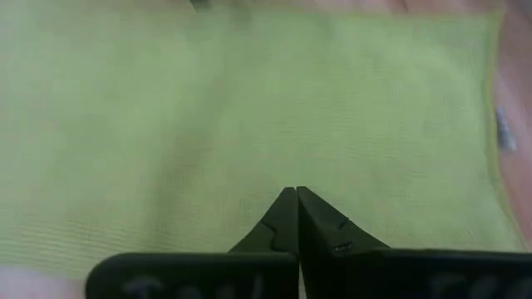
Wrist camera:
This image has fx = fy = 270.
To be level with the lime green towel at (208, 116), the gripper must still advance 0.040 m.
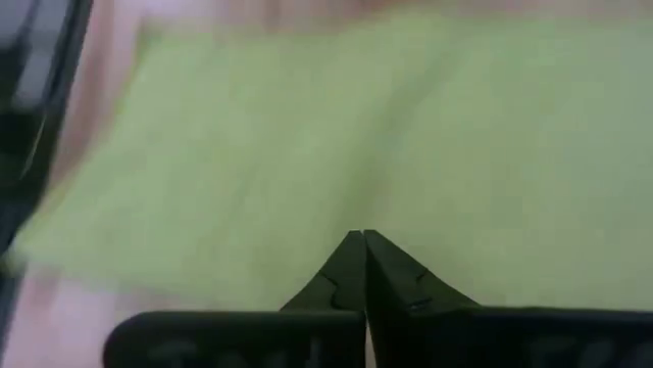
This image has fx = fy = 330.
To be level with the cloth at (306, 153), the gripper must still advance 0.053 m.
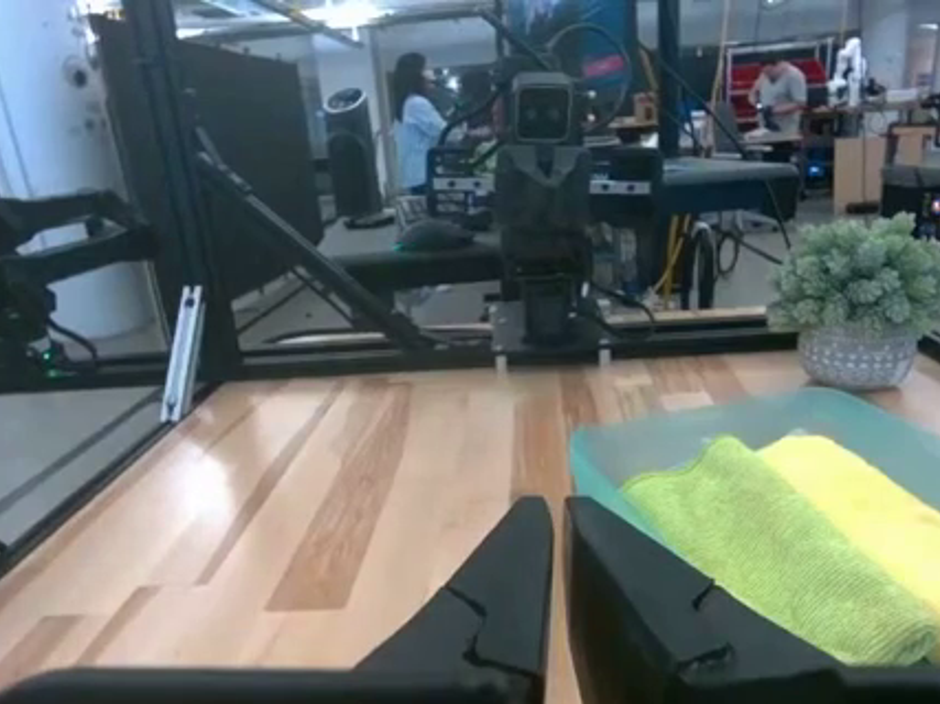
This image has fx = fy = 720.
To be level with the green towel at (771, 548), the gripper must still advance 0.176 m.
